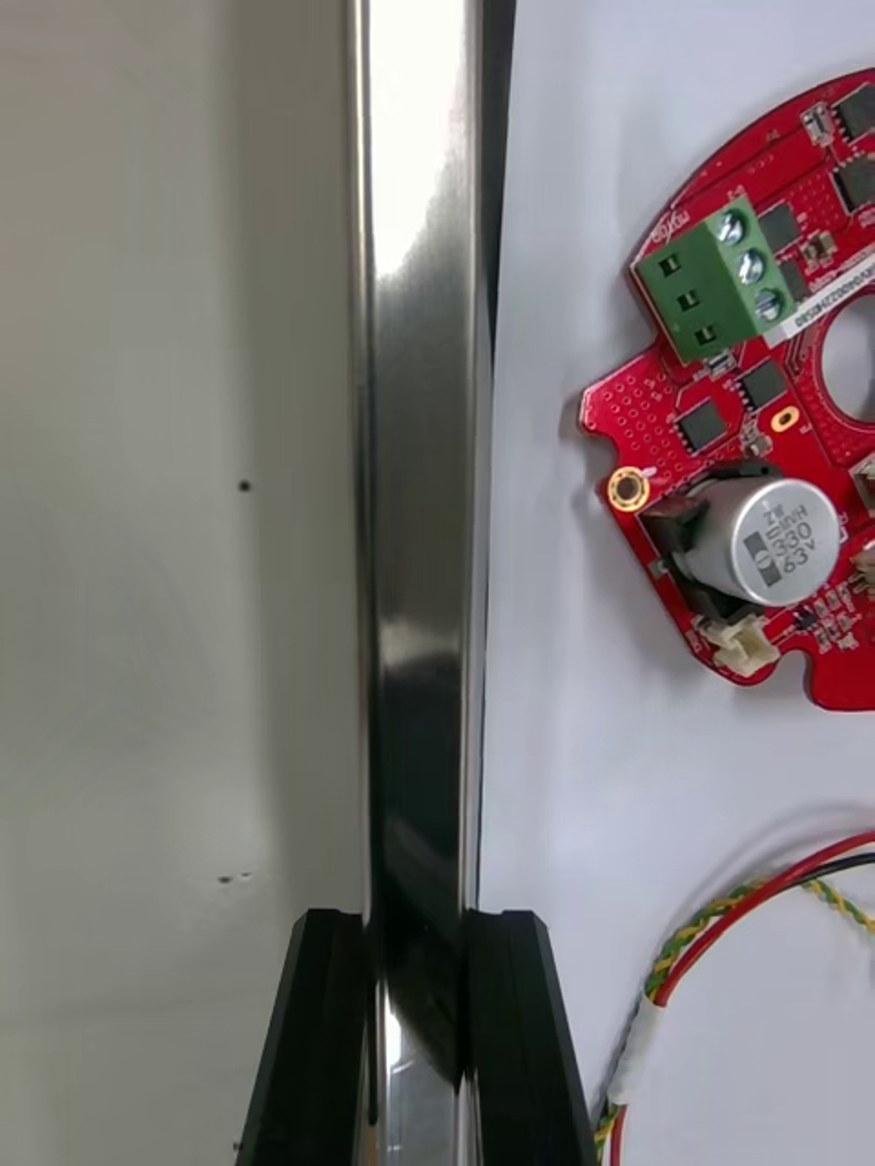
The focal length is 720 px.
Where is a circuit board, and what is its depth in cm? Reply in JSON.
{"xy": [730, 419], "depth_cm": 11.5}
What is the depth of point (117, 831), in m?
0.113
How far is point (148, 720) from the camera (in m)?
0.109
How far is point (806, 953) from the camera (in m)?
0.151
